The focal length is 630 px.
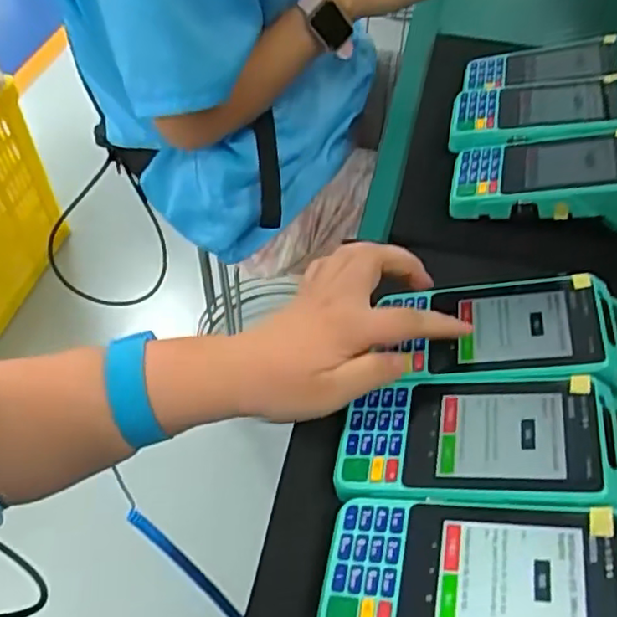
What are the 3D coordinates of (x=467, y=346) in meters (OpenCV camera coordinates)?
(0.100, 0.024, 0.388)

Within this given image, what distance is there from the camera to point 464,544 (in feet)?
0.98

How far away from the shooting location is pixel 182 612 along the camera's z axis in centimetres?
53.9

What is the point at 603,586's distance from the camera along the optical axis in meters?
0.26

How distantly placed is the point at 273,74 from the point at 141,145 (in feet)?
0.61

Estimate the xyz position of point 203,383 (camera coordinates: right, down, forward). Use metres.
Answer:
(-0.060, 0.043, 0.359)

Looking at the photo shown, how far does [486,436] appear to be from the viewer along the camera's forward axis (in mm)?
331

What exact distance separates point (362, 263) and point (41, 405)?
200 millimetres

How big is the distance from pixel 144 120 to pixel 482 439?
1.823 ft

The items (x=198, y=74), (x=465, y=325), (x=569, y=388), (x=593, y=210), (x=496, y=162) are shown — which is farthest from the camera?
(x=198, y=74)

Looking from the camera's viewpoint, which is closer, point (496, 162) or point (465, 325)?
point (465, 325)

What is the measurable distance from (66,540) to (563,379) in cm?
42.2

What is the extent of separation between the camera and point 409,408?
361 millimetres

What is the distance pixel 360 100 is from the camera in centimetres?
79.9

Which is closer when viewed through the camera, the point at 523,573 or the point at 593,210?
the point at 523,573

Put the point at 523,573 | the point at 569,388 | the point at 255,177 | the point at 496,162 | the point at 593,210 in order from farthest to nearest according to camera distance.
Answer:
the point at 255,177, the point at 496,162, the point at 593,210, the point at 569,388, the point at 523,573

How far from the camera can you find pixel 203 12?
0.57 m

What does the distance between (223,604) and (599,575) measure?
379mm

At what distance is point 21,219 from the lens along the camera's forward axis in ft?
5.09

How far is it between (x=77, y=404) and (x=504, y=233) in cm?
33.7

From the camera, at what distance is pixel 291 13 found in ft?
2.12

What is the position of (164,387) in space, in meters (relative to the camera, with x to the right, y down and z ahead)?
(-0.083, 0.045, 0.362)

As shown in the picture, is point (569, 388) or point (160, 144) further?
point (160, 144)
